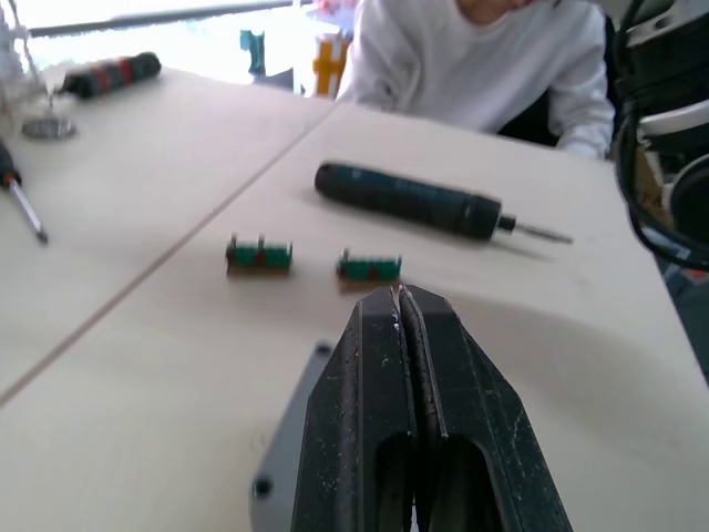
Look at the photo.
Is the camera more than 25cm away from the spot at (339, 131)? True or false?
true

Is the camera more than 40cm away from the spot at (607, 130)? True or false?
true

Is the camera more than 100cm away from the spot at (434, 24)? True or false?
false

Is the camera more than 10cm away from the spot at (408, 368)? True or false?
false

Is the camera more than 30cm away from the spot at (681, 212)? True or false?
false

